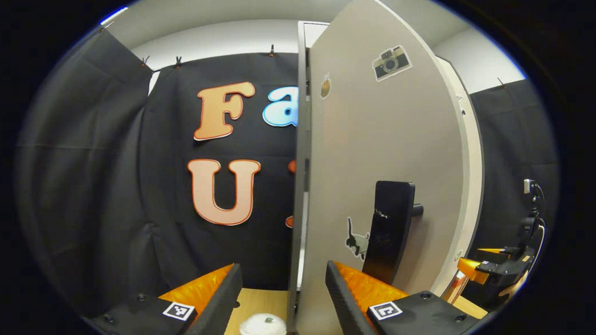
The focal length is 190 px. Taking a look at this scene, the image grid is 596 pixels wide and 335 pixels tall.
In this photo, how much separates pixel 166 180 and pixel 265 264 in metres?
0.652

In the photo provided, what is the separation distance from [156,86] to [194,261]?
106.9 cm

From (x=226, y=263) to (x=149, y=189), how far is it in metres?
0.550

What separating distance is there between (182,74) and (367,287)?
1.104 meters

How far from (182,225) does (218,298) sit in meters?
0.820

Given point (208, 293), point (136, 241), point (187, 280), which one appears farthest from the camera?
point (187, 280)

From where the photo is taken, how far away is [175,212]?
26.85 inches

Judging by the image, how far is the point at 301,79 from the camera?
1.149ft

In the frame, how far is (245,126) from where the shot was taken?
0.738 metres

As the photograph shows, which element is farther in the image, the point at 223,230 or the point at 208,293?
the point at 223,230

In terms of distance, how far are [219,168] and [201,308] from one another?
722 mm

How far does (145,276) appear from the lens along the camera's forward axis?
0.465 metres

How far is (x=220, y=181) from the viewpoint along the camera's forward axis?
2.356 ft

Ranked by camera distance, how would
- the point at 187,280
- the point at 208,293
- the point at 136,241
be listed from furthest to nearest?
the point at 187,280 → the point at 136,241 → the point at 208,293

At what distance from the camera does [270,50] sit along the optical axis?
79.6 cm

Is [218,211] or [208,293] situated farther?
[218,211]

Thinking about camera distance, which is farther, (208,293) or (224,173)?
(224,173)

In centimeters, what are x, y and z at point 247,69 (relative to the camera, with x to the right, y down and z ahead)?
(-23.5, -55.4, 75.3)

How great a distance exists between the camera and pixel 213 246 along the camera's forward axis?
2.334ft

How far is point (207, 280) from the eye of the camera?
0.089m

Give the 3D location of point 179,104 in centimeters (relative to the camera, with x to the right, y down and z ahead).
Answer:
(-55.3, -35.8, 69.3)

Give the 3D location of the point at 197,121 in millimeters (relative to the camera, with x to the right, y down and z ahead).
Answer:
(-444, -246, 707)

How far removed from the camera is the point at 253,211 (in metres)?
0.740
